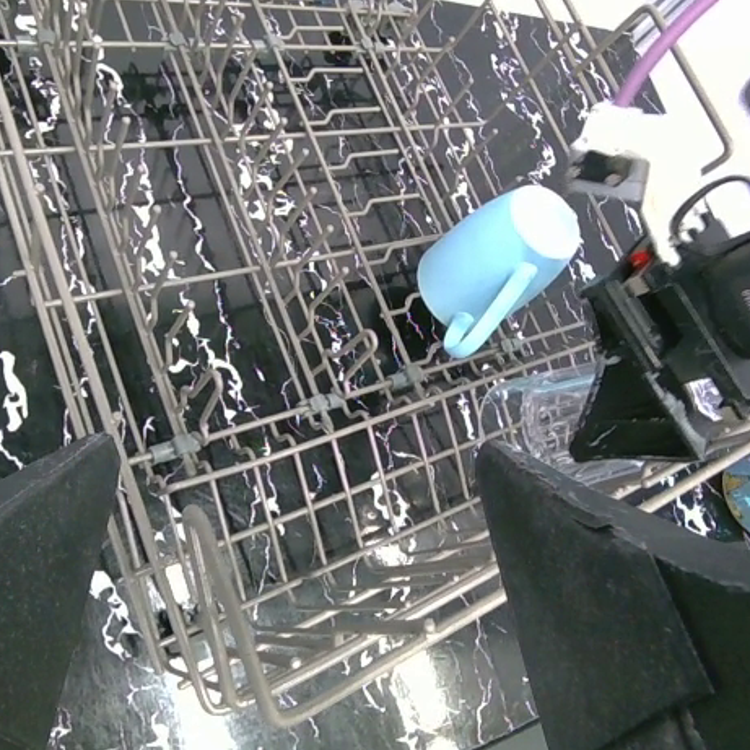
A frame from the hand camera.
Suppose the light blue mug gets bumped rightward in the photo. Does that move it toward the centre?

no

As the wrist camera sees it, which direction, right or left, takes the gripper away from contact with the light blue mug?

left

